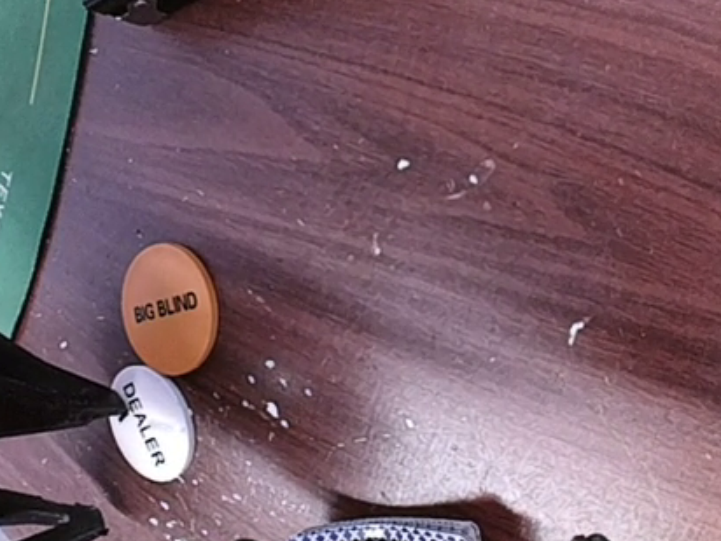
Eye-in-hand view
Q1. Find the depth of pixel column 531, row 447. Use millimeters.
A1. Roughly 155 millimeters

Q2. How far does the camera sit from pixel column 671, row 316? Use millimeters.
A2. Roughly 136 millimeters

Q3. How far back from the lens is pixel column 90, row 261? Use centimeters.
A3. Roughly 23.6 centimeters

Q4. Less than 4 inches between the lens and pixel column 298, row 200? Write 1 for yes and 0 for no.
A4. 0

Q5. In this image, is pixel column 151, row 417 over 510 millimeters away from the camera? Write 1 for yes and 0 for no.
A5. 0

